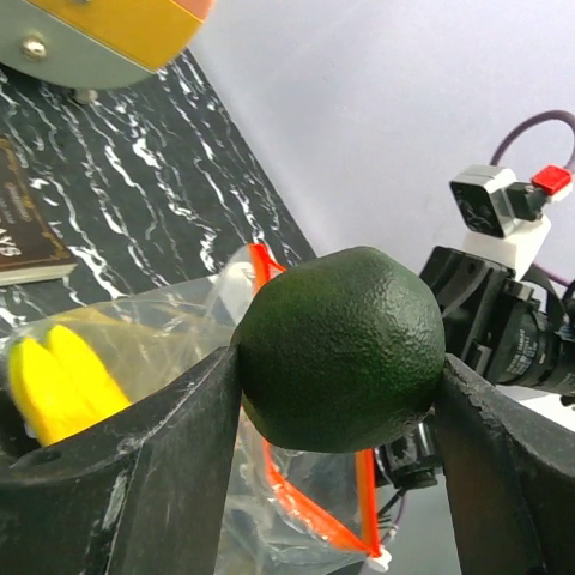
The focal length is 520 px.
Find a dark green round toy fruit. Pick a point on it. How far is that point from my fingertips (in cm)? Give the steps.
Where the fingertips would meet: at (335, 358), depth ≈ 14.9 cm
Dark green round toy fruit: at (339, 330), depth ≈ 11.9 cm
Forward = object depth - fingertip depth = 11.9 - 14.9 = -3.0 cm
Right of the fingertips ≈ 0.1 cm
Down from the fingertips ≈ -1.0 cm
Total distance = √(forward² + right² + down²) = √((-3.0)² + 0.1² + (-1.0)²) = 3.2 cm
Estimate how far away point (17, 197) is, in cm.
45.0
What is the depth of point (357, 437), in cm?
12.6
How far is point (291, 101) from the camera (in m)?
0.833
